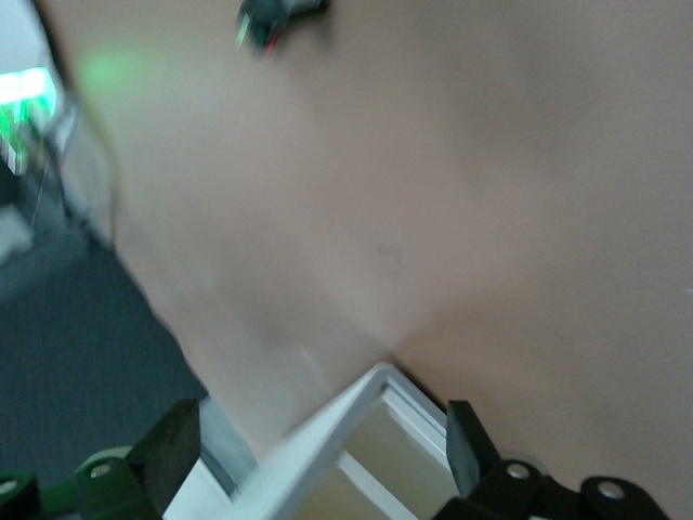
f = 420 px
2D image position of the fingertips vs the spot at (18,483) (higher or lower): Higher.
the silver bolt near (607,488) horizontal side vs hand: Right.
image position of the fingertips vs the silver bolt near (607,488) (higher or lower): Higher.
